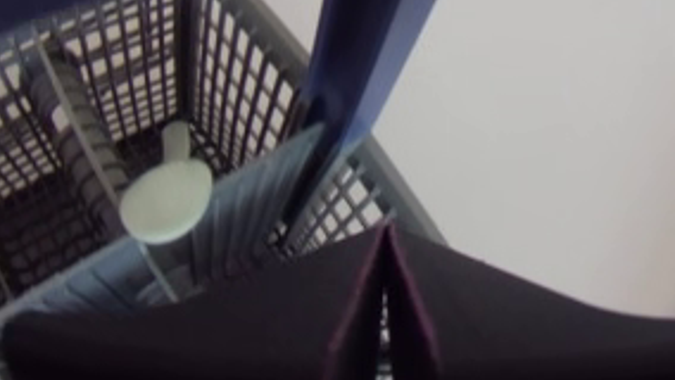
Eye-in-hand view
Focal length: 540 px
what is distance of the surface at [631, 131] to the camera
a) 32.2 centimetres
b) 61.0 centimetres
a
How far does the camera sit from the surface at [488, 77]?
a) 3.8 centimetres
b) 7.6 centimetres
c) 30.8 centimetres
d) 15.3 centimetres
c
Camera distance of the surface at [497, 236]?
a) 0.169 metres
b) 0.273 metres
b
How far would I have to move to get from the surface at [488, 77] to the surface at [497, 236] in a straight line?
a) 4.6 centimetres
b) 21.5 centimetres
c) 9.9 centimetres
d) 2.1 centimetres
c
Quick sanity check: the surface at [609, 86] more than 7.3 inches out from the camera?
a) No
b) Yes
b
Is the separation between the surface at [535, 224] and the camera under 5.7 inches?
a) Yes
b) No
b
